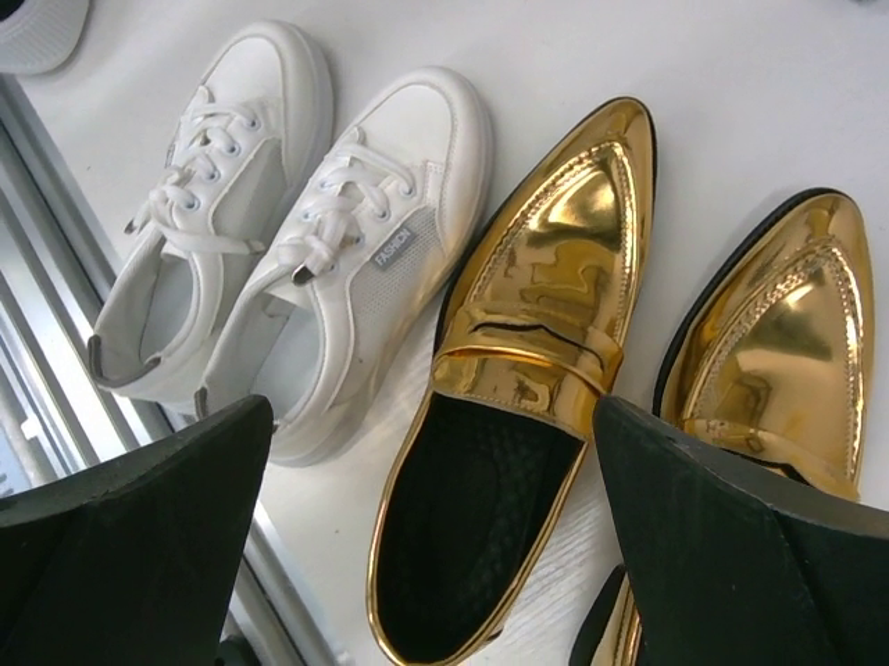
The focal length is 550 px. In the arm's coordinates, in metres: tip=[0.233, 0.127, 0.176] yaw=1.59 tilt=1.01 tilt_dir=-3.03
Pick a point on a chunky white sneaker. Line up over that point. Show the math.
Chunky white sneaker: at (254, 131)
Going straight down, the gripper lands at: (471, 411)
Offset right in the image ~ -0.116 m
Offset up in the image ~ 0.148 m
Image right, in the arm's axes = (cos(yaw), sin(yaw)) = (cos(1.59), sin(1.59)) = (-0.019, 1.000)
Image up, in the arm's axes = (-sin(yaw), cos(yaw)) = (-1.000, -0.019)
Move = offset right * image right + offset up * image up = -0.116 * (-0.019, 1.000) + 0.148 * (-1.000, -0.019) = (-0.146, -0.119) m
Target = tip + move = (0.233, 0.127) + (-0.146, -0.119) = (0.087, 0.008) m
Distance to move = sqrt((-0.146)**2 + (-0.119)**2) = 0.188 m
Lined up already (within 0.02 m)? 0.188 >= 0.02, so no
